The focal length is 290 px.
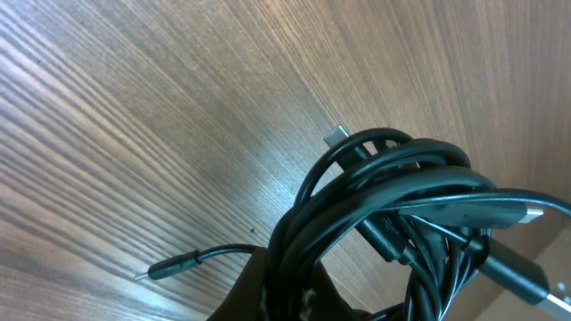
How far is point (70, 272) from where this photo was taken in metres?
0.237

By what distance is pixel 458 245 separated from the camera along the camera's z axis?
0.348 feet

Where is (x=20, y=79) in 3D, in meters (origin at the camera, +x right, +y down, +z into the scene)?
(-0.162, -0.050, 0.175)

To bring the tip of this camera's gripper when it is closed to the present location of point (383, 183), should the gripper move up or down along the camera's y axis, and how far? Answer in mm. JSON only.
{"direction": "up", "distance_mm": 27}

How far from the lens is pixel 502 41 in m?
0.354

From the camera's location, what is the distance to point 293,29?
23.5 centimetres

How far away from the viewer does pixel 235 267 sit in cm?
31.4

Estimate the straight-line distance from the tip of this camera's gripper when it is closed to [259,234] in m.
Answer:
0.220

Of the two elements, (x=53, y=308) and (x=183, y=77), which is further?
(x=53, y=308)

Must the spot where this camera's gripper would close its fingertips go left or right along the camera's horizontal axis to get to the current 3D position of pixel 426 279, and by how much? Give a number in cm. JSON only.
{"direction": "right", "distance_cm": 5.4}

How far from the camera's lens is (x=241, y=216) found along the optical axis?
28.9 cm

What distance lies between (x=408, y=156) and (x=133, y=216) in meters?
0.228

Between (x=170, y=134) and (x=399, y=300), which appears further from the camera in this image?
(x=399, y=300)

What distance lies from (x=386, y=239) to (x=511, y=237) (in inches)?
28.54

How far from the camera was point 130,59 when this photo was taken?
195 millimetres

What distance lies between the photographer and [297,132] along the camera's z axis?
277 millimetres

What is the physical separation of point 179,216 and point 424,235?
8.43 inches

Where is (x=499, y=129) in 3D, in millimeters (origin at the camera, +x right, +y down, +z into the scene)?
(322, -48, 433)

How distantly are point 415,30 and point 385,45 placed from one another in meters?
0.039

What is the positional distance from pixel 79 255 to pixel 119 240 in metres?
0.030

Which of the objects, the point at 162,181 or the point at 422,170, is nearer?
the point at 422,170

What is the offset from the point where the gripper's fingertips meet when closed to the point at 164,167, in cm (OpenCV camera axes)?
(-9.8, -2.9, 14.0)

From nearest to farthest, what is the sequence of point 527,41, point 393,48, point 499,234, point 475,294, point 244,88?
point 244,88, point 393,48, point 527,41, point 499,234, point 475,294

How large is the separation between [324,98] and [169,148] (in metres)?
0.146

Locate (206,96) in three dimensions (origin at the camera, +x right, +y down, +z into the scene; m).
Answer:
(-0.062, -0.051, 0.227)

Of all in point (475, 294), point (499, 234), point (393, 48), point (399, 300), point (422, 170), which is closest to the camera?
point (422, 170)

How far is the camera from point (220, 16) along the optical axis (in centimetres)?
20.8
